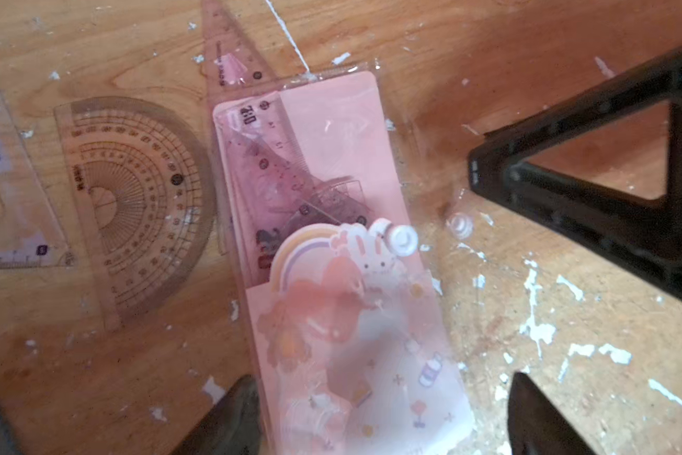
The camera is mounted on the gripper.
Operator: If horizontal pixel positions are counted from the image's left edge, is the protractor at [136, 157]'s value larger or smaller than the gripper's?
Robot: Smaller.
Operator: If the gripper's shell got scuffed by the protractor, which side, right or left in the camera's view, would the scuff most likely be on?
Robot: Left.
